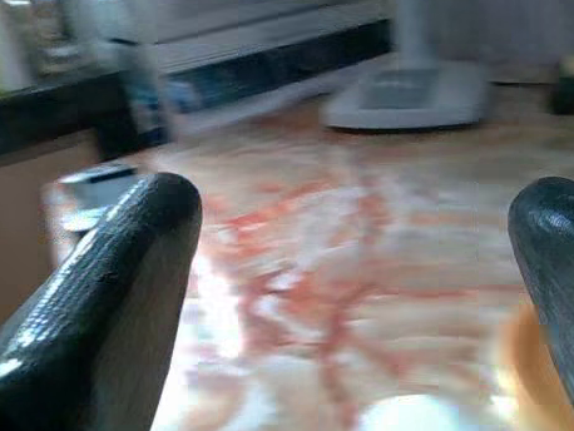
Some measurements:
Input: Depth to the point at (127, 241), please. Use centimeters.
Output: 7.7 cm
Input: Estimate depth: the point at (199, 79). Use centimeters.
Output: 98.9 cm
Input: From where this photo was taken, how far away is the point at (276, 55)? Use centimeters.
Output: 103.6 cm
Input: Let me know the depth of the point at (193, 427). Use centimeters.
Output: 32.6 cm
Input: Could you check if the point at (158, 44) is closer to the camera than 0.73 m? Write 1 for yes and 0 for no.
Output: 0
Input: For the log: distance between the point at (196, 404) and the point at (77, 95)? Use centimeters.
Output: 81.1 cm
